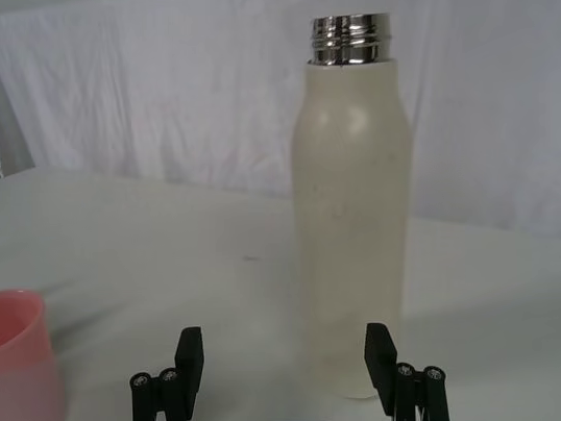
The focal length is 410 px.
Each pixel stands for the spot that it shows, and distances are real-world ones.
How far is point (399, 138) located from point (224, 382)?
20.4 centimetres

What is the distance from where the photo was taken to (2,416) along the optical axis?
21.9cm

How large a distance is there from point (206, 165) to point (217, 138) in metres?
0.06

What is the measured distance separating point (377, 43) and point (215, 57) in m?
0.48

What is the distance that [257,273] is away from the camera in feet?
1.37

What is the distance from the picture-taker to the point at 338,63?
0.19 m

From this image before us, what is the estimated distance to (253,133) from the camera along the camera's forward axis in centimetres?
64.3

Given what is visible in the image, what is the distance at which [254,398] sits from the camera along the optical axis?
10.79 inches

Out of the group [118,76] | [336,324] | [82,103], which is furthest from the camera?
[82,103]

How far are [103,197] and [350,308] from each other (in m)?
0.53

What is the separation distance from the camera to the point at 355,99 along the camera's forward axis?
0.628 feet

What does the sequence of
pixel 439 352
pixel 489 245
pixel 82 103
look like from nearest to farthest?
pixel 439 352
pixel 489 245
pixel 82 103

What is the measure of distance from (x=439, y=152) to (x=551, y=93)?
0.433 ft

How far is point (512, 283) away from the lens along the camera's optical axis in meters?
0.37

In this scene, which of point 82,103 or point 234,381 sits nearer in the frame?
point 234,381

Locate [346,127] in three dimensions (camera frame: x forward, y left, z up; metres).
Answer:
(0.194, -0.031, 0.039)

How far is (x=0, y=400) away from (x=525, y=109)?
21.36 inches

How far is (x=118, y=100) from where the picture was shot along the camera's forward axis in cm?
74.8

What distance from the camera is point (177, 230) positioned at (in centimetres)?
52.0

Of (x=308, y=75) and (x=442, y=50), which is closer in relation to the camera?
(x=308, y=75)

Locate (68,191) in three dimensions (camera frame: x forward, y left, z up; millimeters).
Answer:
(689, 363, 33)

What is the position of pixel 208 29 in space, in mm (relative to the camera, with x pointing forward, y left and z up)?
(612, 109, 273)

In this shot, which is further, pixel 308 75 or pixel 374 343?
pixel 308 75
